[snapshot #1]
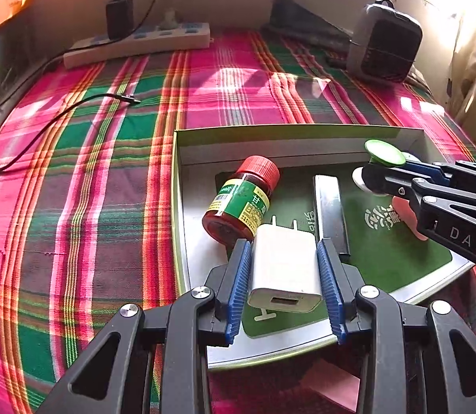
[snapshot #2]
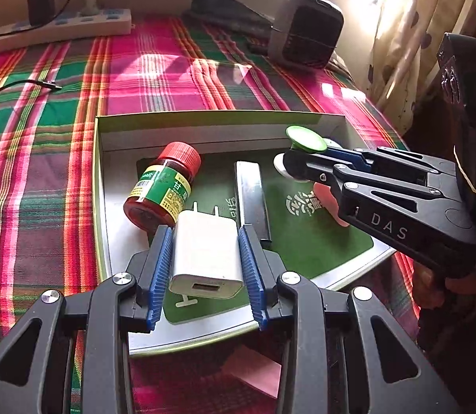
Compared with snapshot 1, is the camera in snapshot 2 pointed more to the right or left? right
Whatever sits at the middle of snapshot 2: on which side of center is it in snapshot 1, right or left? right
